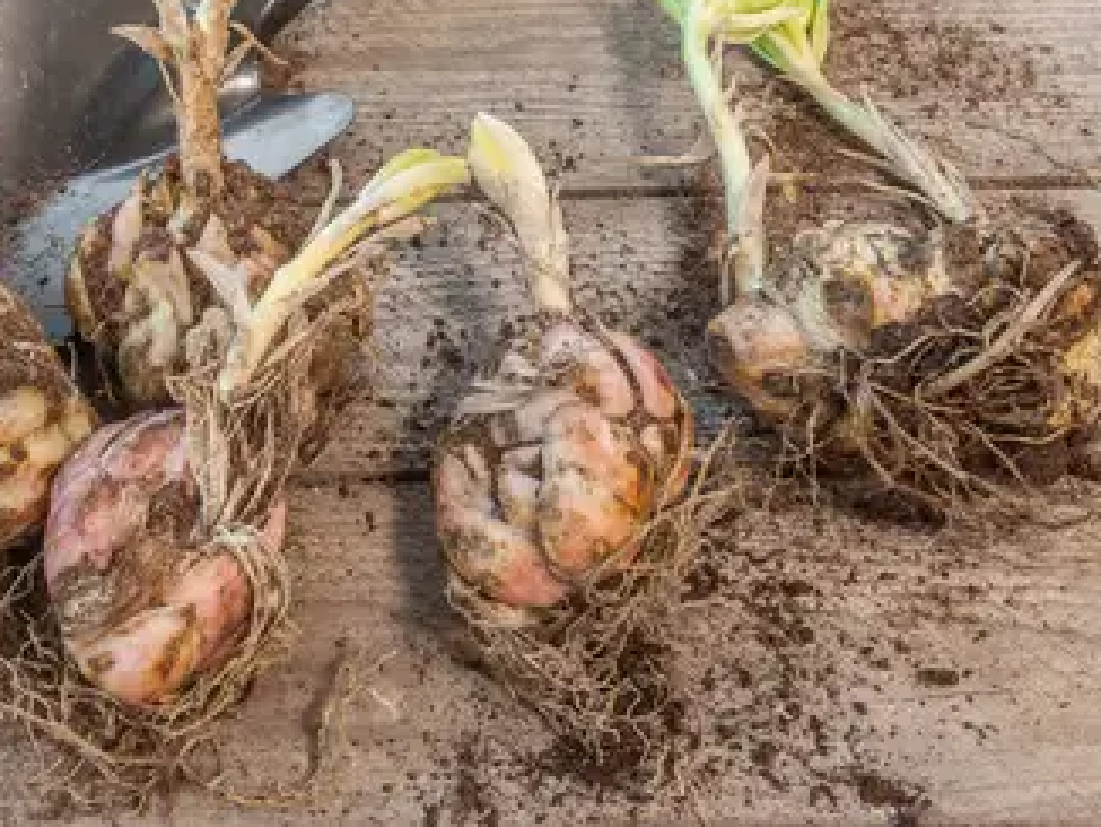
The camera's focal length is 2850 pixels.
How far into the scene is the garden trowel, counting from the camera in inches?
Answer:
26.6
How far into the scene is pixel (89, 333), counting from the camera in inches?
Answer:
23.9
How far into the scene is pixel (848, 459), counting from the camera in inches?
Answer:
23.7
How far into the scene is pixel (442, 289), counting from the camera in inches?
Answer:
25.5
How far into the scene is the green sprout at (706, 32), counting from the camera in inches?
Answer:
26.3
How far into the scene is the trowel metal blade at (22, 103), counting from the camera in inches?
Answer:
26.3
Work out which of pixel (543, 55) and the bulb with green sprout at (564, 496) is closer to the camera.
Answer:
bulb with green sprout at (564, 496)
